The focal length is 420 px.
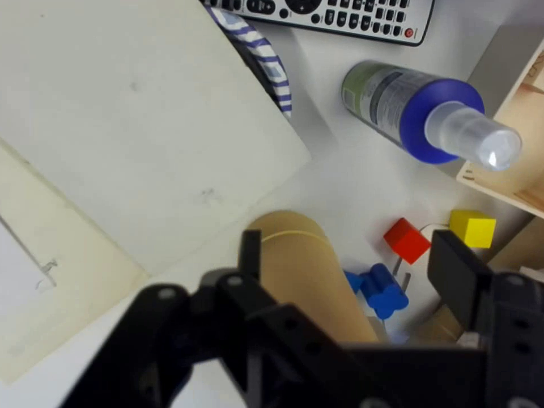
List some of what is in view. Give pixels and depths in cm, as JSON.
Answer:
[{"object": "remote controller", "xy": [356, 28], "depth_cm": 33.0}, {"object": "tan bottle", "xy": [304, 277], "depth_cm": 29.5}]

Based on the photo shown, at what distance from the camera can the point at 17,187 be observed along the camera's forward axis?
12.89 inches

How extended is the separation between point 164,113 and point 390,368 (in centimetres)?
26.8

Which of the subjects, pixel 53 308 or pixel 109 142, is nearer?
pixel 109 142

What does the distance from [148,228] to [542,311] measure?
0.970 feet

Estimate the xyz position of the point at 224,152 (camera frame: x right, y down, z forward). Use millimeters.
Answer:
(-38, -41, 329)

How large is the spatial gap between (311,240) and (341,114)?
11.6 cm

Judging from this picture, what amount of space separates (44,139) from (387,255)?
0.333m

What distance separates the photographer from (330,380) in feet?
0.247

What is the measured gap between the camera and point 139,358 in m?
0.089

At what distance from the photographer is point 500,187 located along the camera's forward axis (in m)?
0.401

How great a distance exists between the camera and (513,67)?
0.338 meters

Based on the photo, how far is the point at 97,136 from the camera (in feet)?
1.022

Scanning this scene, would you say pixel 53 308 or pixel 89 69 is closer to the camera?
pixel 89 69

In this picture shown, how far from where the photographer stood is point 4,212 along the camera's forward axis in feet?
1.093

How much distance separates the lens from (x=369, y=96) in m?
0.301

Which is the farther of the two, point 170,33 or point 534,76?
point 534,76

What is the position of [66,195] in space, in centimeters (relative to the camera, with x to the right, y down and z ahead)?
(-16.1, -0.7, 32.4)
